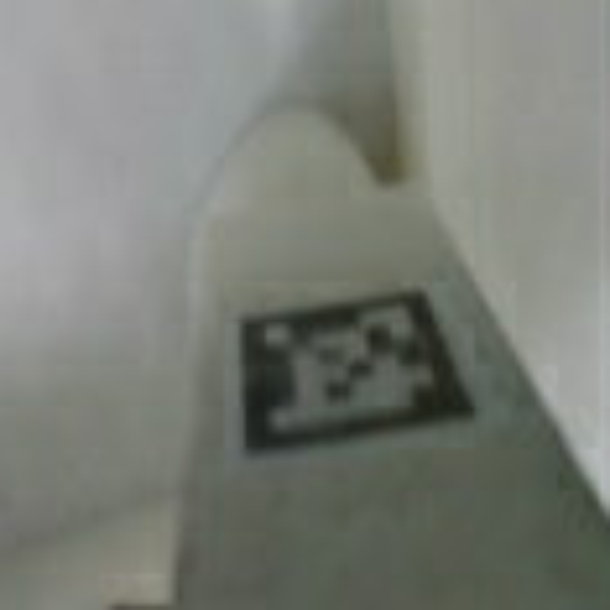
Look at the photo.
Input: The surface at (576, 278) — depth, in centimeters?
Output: 12.0 cm
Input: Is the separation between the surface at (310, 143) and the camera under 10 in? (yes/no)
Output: yes
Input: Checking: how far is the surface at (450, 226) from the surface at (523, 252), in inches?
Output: 0.4 in
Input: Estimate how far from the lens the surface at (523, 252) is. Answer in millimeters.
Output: 119 mm
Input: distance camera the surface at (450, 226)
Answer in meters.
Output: 0.117 m
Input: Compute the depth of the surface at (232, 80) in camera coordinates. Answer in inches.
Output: 5.3 in
